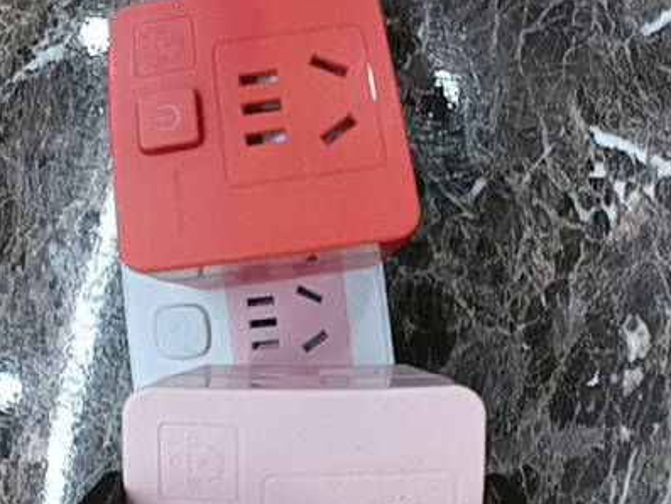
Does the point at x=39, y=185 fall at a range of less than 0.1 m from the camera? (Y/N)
N
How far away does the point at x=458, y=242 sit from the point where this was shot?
Looks like 0.197 m.
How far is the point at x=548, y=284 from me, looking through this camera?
Close to 0.196 m.
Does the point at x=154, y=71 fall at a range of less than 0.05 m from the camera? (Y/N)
N
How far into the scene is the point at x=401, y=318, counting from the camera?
About 0.195 m.
